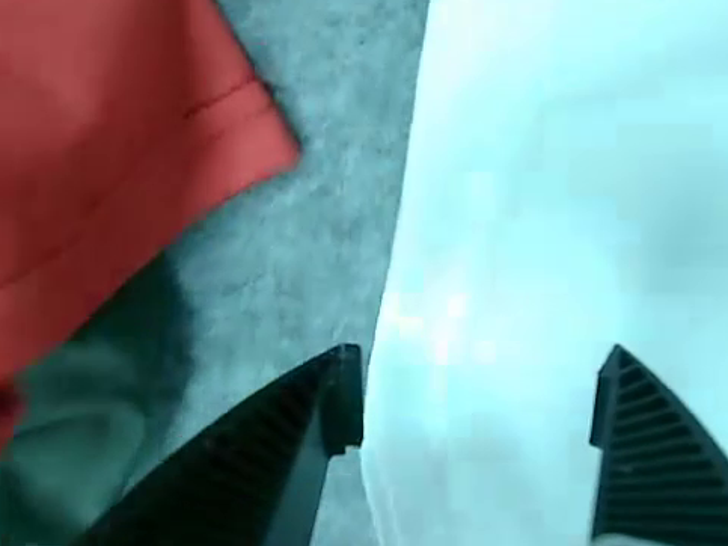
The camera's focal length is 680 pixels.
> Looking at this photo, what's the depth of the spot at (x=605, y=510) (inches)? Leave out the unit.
3.4
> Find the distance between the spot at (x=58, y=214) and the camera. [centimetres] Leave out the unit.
10.1
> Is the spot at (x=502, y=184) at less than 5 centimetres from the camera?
no
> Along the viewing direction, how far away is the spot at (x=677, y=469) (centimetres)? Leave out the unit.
9.3
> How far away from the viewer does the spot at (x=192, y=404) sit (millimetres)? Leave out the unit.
167
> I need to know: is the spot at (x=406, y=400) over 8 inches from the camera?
no
